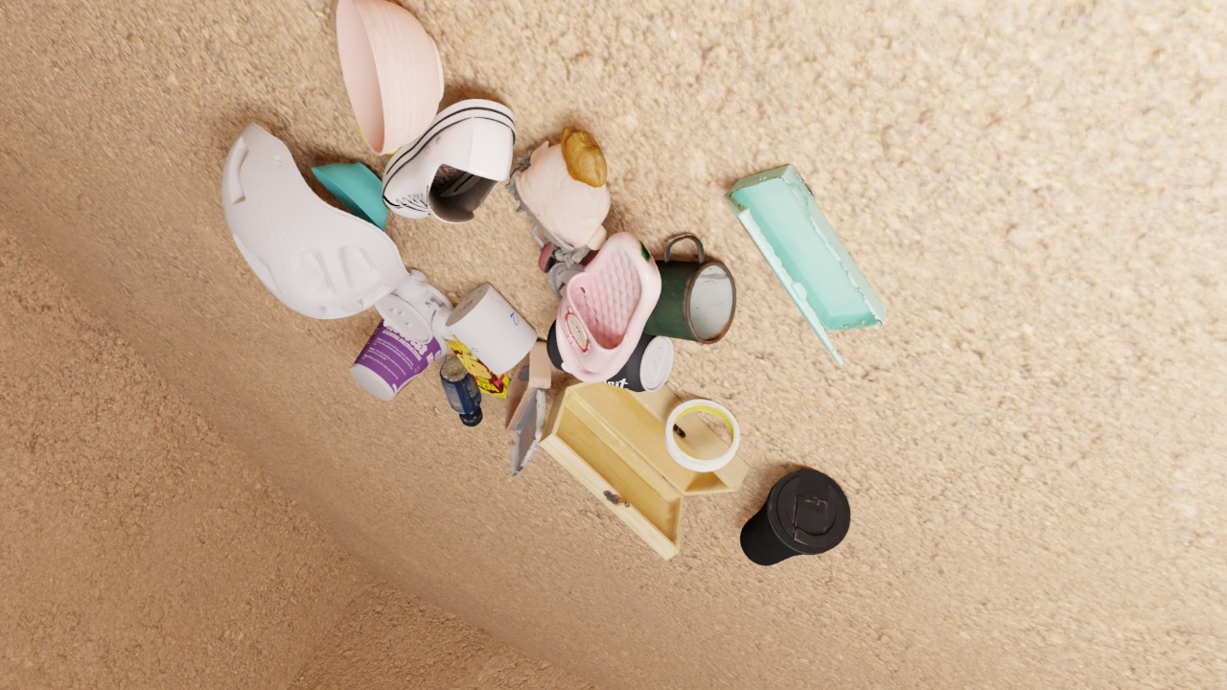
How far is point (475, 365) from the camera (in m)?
1.379
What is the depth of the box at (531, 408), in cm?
129.6
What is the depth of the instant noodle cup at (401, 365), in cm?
143.9
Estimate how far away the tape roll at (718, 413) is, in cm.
111.2
